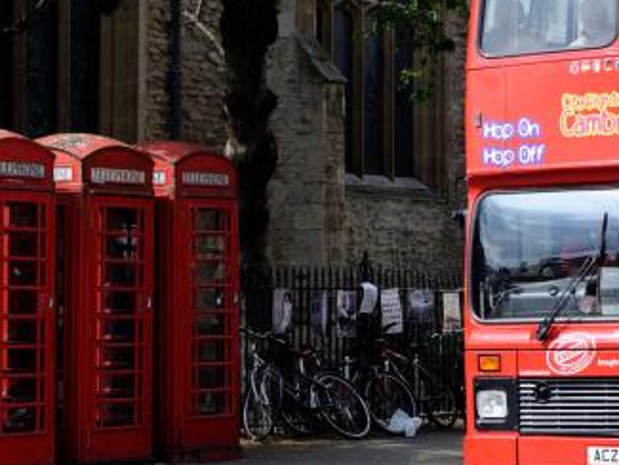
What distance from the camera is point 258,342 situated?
62.9 ft

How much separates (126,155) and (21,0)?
27.3ft

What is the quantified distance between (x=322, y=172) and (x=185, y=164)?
1003 cm

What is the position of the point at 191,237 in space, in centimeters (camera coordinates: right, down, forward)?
(-99, 4, 1603)

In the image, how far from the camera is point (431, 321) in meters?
22.3

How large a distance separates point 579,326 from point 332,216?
45.1 feet

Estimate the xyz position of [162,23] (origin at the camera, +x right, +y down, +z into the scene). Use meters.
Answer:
(-1.96, -2.79, 25.56)

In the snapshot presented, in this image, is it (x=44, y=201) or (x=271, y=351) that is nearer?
(x=44, y=201)

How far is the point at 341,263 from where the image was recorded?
25773mm

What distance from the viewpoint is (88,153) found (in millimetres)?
14979

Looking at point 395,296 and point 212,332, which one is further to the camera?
point 395,296

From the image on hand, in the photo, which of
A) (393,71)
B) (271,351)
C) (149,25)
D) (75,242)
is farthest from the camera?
(393,71)

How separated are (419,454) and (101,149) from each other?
4550 mm

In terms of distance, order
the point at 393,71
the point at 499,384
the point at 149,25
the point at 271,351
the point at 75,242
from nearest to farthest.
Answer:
the point at 499,384 → the point at 75,242 → the point at 271,351 → the point at 149,25 → the point at 393,71

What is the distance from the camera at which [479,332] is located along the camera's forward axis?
12.8 m

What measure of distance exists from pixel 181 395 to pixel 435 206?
51.4ft

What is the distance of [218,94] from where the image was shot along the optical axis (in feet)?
86.2

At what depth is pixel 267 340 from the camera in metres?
19.2

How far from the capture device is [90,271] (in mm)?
14995

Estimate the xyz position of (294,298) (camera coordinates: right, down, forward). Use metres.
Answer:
(-0.16, 0.70, 20.31)

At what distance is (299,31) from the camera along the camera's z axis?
1052 inches

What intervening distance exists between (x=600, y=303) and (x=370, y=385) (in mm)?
7834
